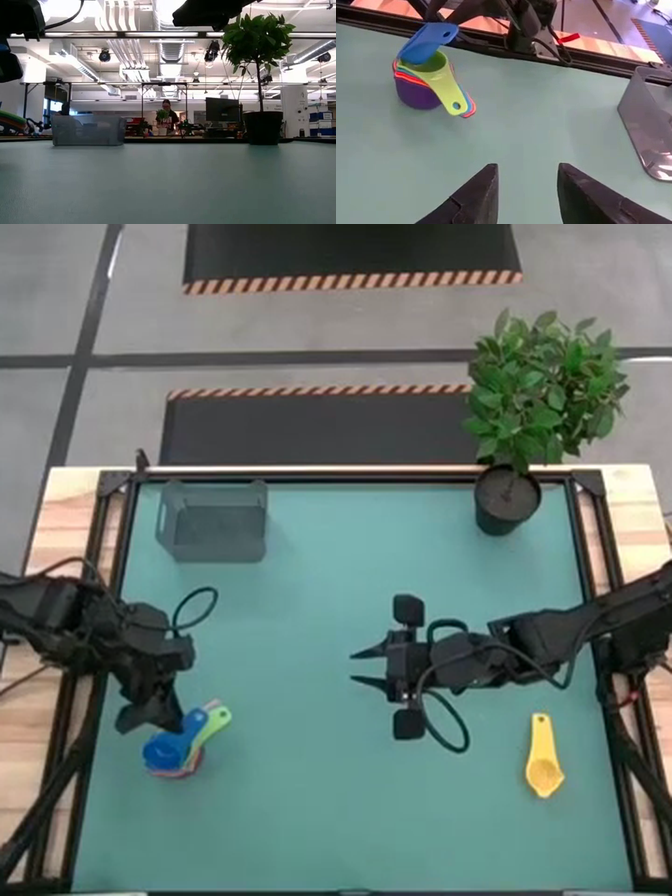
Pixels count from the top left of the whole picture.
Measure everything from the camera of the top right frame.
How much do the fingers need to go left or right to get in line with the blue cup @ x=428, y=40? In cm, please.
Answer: Estimate: 10.5 cm to the left.
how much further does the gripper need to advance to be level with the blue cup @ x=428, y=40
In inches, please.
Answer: About 9.4 in, forward only.
